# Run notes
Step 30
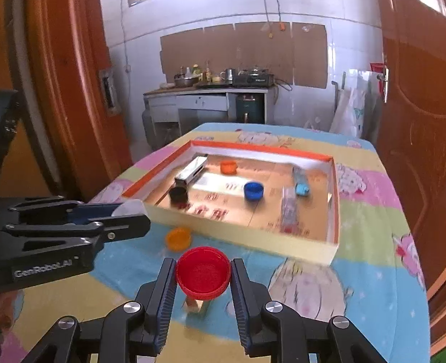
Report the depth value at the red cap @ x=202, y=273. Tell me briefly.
Close to 116 millimetres.
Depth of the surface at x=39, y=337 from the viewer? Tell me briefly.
Looks like 130 millimetres.
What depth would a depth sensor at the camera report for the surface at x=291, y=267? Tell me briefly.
About 220 millimetres from the camera.
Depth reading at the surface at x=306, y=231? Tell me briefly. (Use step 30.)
Roughly 264 millimetres from the viewpoint.
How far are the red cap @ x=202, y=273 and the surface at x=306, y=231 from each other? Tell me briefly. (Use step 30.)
~189 millimetres
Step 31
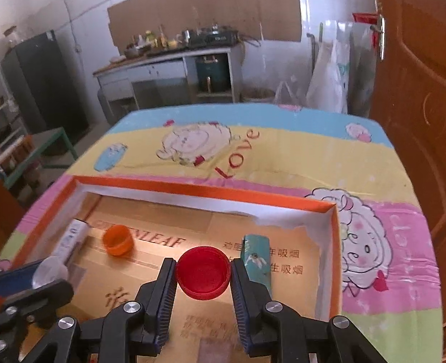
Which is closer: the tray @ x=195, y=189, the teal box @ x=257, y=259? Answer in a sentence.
The teal box sits closer.
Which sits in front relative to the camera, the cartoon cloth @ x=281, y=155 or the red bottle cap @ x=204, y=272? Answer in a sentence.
The red bottle cap is nearer.
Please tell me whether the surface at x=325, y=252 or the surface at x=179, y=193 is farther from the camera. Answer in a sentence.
The more distant is the surface at x=179, y=193.
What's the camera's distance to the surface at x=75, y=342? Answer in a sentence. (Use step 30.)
The camera is 48 millimetres from the surface at x=75, y=342.
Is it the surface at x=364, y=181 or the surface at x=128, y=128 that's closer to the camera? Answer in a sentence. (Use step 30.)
That's the surface at x=364, y=181.
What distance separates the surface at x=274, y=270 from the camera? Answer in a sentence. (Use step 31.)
It's about 158 millimetres away.
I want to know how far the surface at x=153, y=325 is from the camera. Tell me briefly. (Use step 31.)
Maybe 66 millimetres.
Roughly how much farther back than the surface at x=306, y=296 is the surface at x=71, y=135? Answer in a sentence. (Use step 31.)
The surface at x=71, y=135 is 2067 millimetres farther back.
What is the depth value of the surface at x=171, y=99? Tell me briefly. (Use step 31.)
About 1838 millimetres.
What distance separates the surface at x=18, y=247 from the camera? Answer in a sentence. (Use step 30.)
I'd say 72 millimetres.
